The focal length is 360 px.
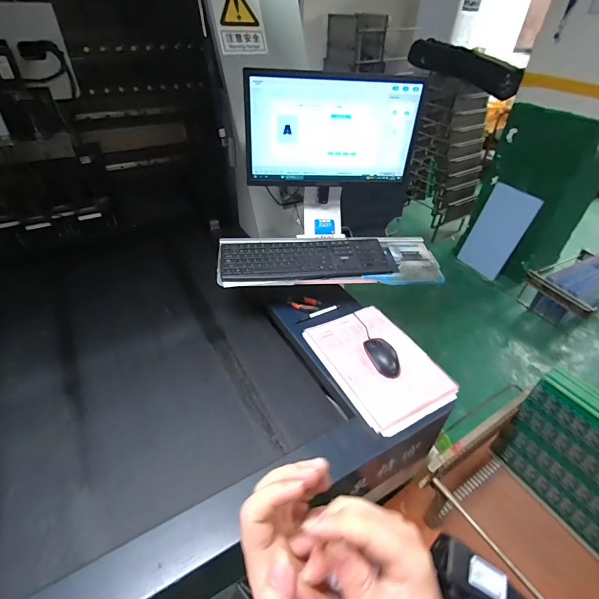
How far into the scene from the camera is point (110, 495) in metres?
0.636

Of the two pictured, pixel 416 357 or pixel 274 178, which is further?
pixel 274 178

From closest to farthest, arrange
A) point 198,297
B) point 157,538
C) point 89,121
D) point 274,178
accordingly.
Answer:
point 157,538 → point 274,178 → point 198,297 → point 89,121

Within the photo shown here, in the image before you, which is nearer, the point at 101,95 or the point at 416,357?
the point at 416,357

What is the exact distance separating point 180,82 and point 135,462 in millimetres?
1234

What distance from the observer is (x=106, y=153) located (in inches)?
48.40

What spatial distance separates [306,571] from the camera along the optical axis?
240mm

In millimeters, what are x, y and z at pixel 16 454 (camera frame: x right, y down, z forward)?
(-550, 301, 693)

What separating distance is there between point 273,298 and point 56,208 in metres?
0.744

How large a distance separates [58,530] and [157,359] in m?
0.383

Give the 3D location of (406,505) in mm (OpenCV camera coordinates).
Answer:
(270, 522, 904)

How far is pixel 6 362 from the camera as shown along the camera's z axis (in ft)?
2.764

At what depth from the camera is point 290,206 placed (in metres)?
1.238

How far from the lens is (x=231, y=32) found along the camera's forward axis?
1046 mm

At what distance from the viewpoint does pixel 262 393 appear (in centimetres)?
81.5

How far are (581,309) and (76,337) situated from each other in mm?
2441

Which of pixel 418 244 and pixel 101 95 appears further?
pixel 101 95

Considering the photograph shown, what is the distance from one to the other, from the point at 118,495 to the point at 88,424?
0.606ft

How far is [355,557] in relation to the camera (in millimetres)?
223

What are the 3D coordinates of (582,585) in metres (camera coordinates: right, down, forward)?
(0.639, 0.644, 0.806)

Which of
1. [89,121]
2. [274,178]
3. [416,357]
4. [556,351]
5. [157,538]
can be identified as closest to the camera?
[157,538]

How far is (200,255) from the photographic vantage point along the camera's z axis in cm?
117.8

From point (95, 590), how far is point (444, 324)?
2.029 m
